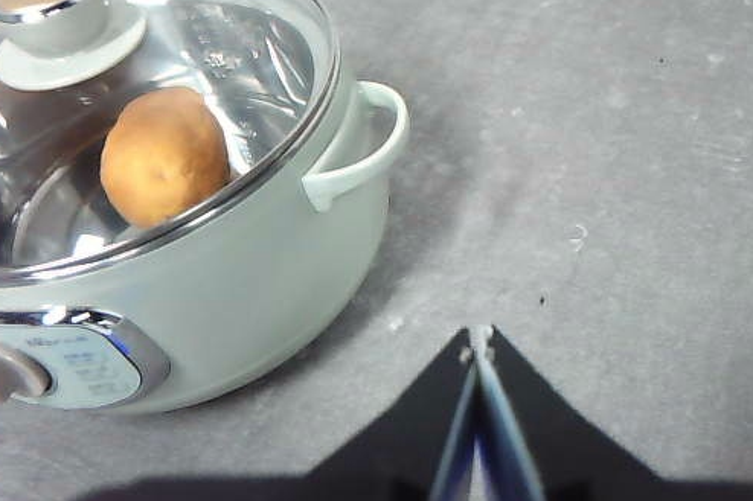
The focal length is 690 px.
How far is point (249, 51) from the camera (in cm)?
41.6
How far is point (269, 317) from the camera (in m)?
0.335
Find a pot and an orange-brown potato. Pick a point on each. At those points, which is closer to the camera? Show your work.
Pot: pixel (209, 262), depth: about 29.6 cm
Orange-brown potato: pixel (163, 154), depth: about 35.9 cm
Compare the depths: 29.6 < 35.9
Closer to the camera: pot
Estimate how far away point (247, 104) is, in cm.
43.6
